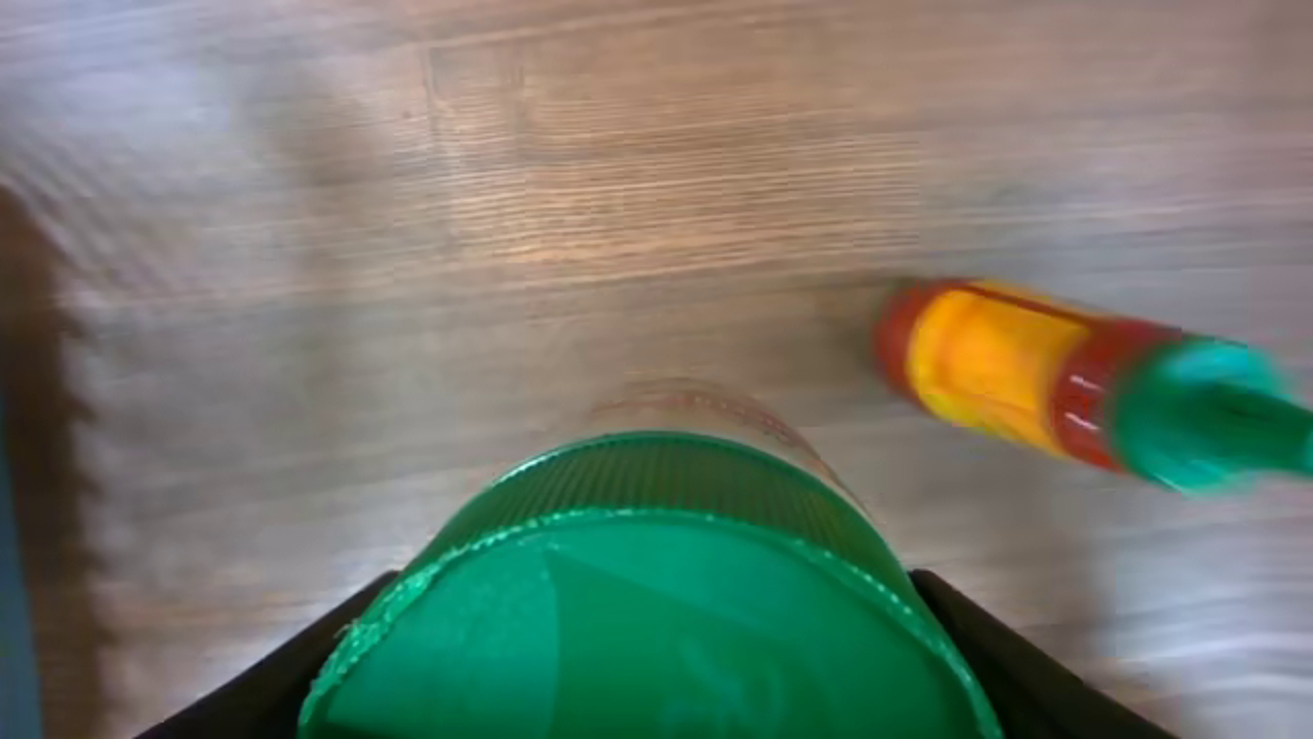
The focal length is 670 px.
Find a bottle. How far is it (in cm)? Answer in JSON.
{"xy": [1137, 397], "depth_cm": 17.3}
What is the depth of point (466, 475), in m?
0.315
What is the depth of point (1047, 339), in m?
0.205
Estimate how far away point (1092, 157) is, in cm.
31.1
